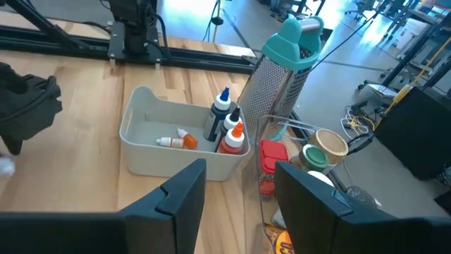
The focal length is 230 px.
how much left or right till im lined up with the grater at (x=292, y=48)
No need to be exact. Say it as you would aloud. Answer: ten centimetres right
Using the camera on my hand, how far up or down is the grater from where I point? No need to be exact. Say it as you would aloud. Answer: five centimetres up
Say whether the white cap at (x=223, y=105) is left of the gripper. Answer: yes
how far do I still have to push forward to be even with the grater
No need to be exact. Say it as you would aloud. Answer: thirty centimetres
